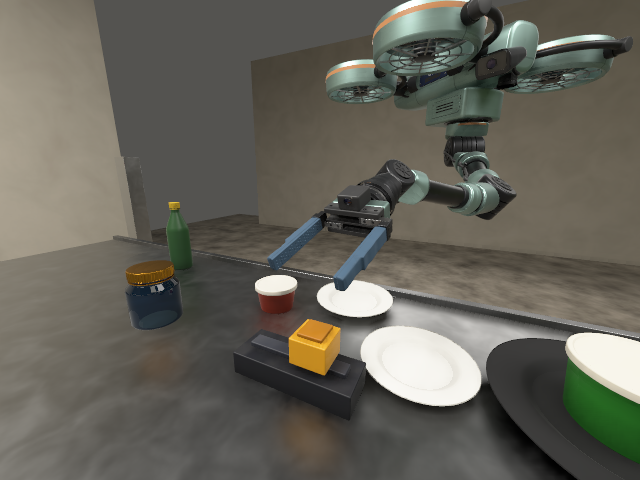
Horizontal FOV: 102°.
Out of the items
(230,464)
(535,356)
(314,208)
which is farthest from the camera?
(314,208)

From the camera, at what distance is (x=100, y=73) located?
107.36 inches

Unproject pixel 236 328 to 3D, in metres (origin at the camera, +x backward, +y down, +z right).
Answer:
(-0.494, 0.168, -0.158)

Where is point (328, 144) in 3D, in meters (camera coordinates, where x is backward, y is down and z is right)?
(-5.034, -1.844, 0.164)

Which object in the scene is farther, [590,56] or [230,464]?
[590,56]

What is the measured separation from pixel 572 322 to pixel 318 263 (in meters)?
3.07

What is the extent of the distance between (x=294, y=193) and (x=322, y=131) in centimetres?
137.2

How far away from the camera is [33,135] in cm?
234.5

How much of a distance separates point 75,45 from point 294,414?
3842 mm

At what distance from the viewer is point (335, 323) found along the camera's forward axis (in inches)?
20.18

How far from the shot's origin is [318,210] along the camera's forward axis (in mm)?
5443

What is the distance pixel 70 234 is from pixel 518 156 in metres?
5.70

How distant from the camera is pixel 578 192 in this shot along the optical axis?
3.62 m

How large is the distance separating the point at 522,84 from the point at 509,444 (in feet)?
3.53

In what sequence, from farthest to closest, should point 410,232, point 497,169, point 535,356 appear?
point 410,232 → point 497,169 → point 535,356

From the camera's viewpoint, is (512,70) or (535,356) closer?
(535,356)

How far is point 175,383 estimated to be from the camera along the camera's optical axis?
1.195 ft

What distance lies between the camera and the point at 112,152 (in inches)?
114.33

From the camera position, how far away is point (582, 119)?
3446 millimetres

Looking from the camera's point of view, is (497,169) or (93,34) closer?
(93,34)

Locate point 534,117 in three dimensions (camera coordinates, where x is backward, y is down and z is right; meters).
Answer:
(-3.648, -1.714, 3.002)

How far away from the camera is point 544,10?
11.077ft

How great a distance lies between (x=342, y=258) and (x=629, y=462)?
3.47 metres
